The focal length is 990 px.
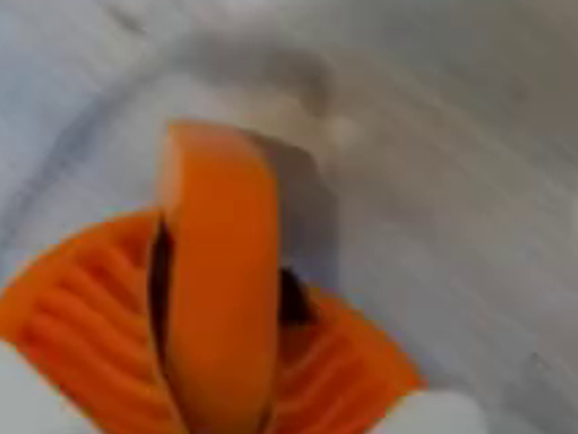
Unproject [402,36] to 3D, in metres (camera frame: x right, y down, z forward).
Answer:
(0.027, -0.044, 0.243)

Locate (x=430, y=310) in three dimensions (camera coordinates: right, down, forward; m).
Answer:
(0.035, 0.024, 0.257)

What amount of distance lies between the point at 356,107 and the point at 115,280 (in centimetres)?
9.6

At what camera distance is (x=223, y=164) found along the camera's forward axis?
188 mm

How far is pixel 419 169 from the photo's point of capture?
250mm

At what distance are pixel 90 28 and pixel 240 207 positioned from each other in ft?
0.286

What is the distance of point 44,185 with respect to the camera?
254 millimetres

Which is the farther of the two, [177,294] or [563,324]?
[563,324]

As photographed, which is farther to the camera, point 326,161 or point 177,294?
point 326,161

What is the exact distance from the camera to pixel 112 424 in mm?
150

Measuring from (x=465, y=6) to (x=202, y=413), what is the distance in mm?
127

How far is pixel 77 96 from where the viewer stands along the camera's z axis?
0.249 meters

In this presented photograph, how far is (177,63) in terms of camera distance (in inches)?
9.70

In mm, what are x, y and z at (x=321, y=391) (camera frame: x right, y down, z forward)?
(5, 29, 167)

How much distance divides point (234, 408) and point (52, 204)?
11.0cm

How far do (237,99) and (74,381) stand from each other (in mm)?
109

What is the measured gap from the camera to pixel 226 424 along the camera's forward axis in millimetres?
163

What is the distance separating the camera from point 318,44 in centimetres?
24.4

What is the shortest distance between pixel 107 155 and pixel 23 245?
0.034 m

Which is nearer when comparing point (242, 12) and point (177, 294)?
point (177, 294)

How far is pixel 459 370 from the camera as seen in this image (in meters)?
0.259
